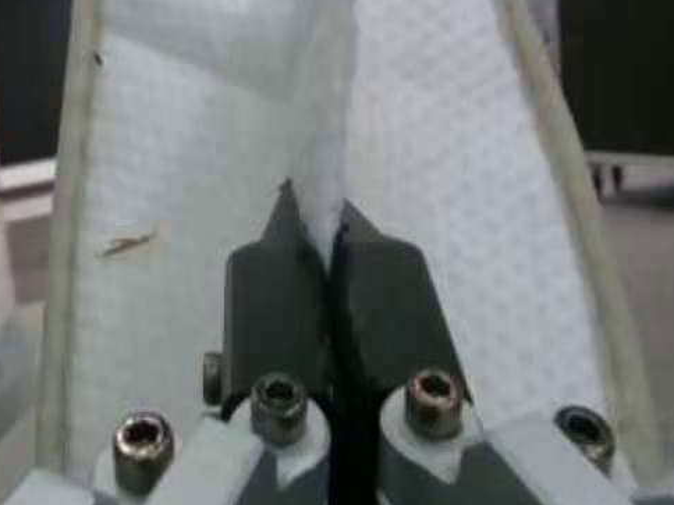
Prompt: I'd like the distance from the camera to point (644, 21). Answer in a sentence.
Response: Point (644, 21) lies at roughly 2481 mm from the camera.

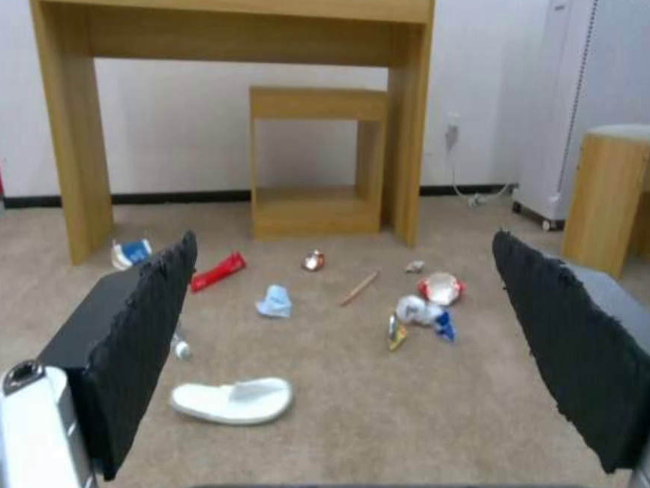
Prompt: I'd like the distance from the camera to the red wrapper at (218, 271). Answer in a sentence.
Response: The red wrapper at (218, 271) lies at roughly 1247 mm from the camera.

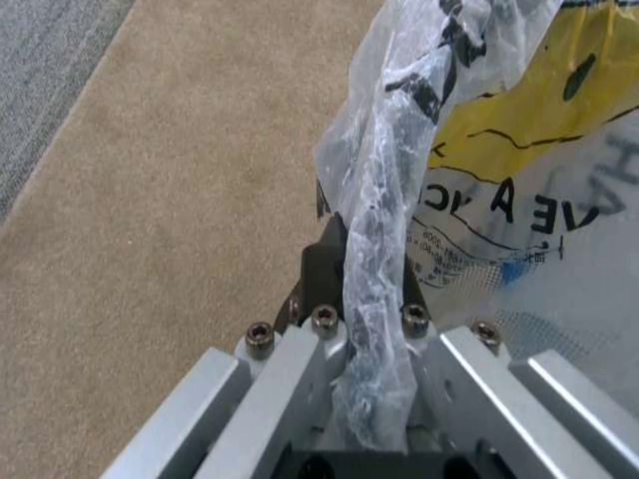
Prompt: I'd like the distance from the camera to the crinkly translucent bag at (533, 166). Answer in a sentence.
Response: The crinkly translucent bag at (533, 166) lies at roughly 175 mm from the camera.

